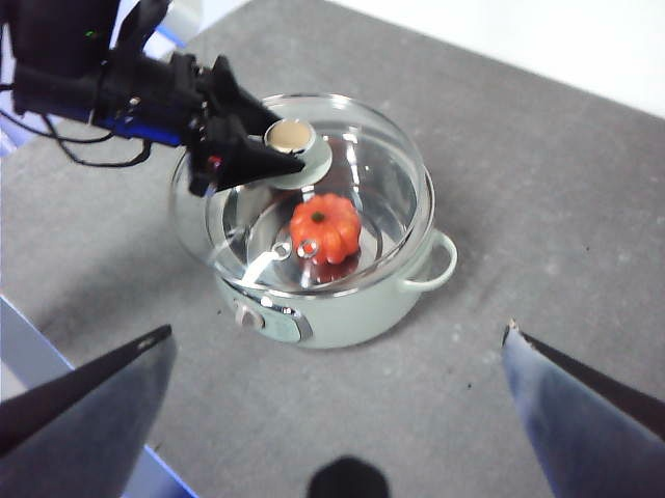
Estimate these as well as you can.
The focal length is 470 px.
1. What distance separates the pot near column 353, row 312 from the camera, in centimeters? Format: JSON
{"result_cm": 44.7}
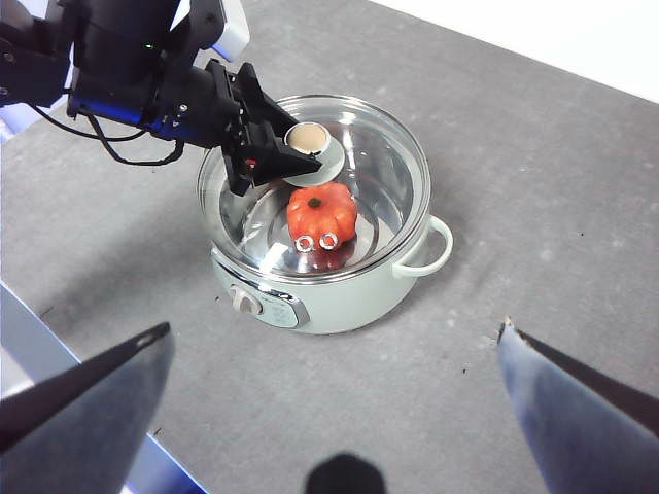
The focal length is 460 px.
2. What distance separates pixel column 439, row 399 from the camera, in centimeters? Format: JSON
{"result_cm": 48.5}
